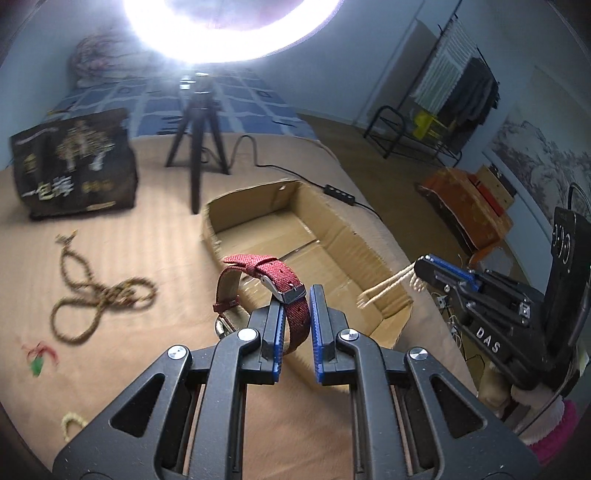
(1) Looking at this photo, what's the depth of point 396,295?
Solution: 28.4 cm.
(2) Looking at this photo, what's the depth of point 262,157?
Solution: 47.2 cm.
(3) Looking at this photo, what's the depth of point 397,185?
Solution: 143.5 cm.
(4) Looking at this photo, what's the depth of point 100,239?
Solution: 22.7 cm.
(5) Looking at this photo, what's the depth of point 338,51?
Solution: 129.9 cm.
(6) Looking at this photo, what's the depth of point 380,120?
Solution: 197.6 cm.
